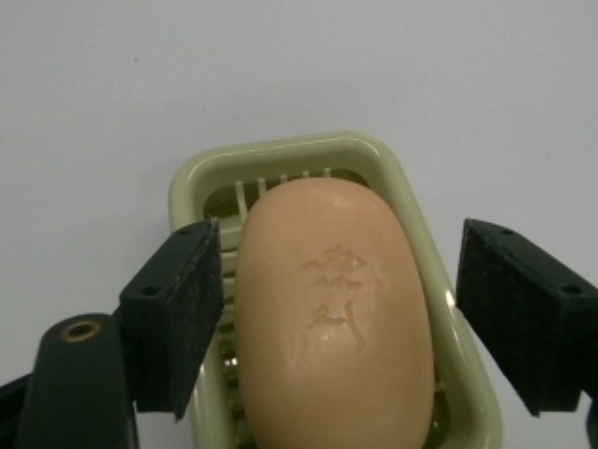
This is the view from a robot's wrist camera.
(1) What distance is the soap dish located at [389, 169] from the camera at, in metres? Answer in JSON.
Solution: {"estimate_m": 0.149}
